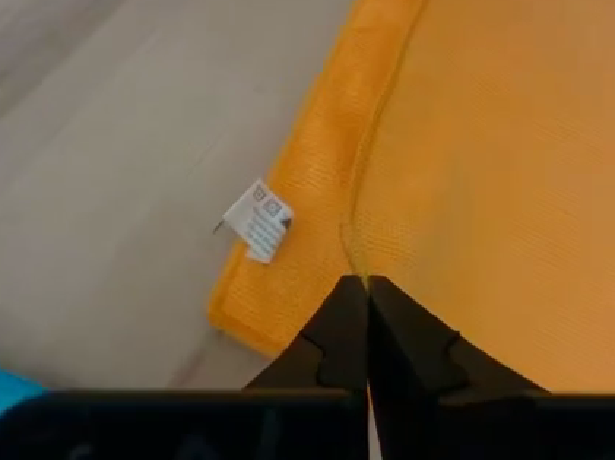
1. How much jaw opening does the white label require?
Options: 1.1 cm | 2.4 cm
2.4 cm
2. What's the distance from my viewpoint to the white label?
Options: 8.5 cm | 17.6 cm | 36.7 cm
17.6 cm
